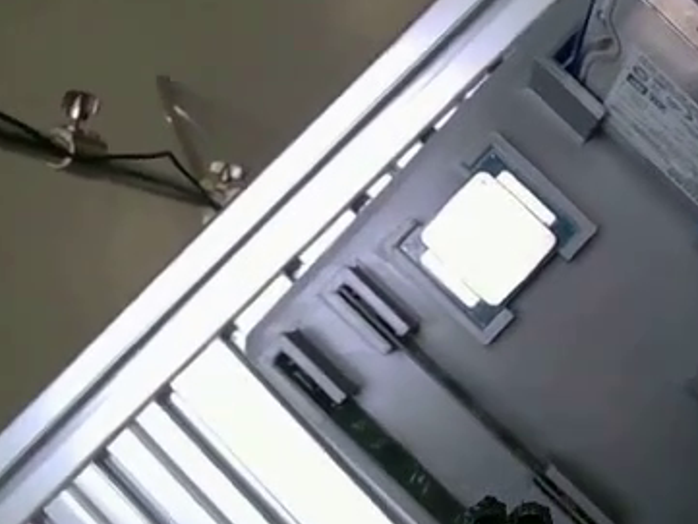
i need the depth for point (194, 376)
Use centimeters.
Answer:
Somewhere near 33.5 centimeters.
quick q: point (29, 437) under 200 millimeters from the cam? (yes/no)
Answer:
No
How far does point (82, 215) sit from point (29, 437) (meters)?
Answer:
About 0.967 meters.
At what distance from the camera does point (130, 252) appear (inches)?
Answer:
About 48.8 inches from the camera.
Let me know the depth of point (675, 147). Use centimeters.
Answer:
The camera is 24.2 centimeters from point (675, 147).
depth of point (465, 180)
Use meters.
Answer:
It's roughly 0.299 meters from the lens.
